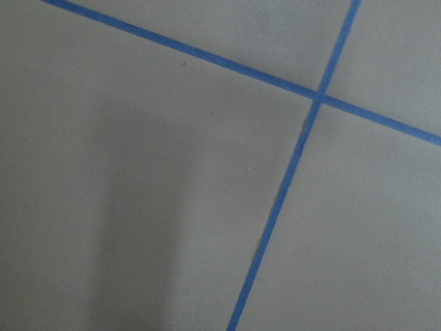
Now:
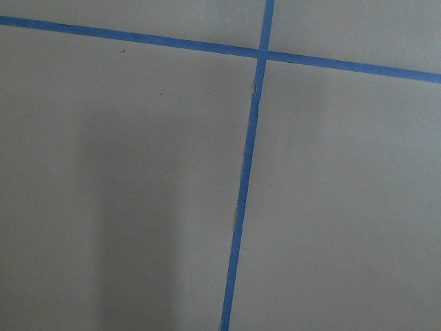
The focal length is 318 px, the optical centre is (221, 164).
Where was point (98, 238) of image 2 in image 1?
[120, 240]
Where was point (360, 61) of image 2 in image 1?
[411, 125]
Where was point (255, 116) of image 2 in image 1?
[299, 155]
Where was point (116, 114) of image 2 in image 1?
[163, 123]
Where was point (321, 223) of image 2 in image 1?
[338, 272]
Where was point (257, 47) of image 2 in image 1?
[315, 89]
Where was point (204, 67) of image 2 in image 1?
[259, 96]
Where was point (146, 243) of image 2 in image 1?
[165, 254]
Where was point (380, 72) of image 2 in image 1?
[428, 139]
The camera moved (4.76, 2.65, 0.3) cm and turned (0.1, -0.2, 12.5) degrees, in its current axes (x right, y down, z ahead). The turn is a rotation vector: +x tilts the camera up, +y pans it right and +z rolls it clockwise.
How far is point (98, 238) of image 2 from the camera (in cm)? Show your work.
Match in image 1: (120, 240)
Lens distortion: small
Without the rotation = (120, 240) rotated by (-0.1, 0.2, -12.5) degrees = (140, 260)
Shift in x = 140 - 98 = 42 px
Pixels from centre = 140 - 221 = -81 px
Depth = (focal length * move right - pixels from centre * move ahead) / shift = (318 * 4.76 - (-81) * 0.3) / 42 = (1513.68 - (-24.3)) / 42 = 1537.98 / 42 = 36.6 cm
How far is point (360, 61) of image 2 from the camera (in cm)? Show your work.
Match in image 1: (411, 125)
Lens distortion: small
Without the rotation = (411, 125) rotated by (-0.1, 0.2, -12.5) degrees = (400, 85)
Shift in x = 400 - 360 = 40 px
Pixels from centre = 400 - 221 = 179 px
Depth = (focal length * move right - pixels from centre * move ahead) / shift = (318 * 4.76 - 179 * 0.3) / 40 = (1513.68 - 53.7) / 40 = 1459.98 / 40 = 36.5 cm
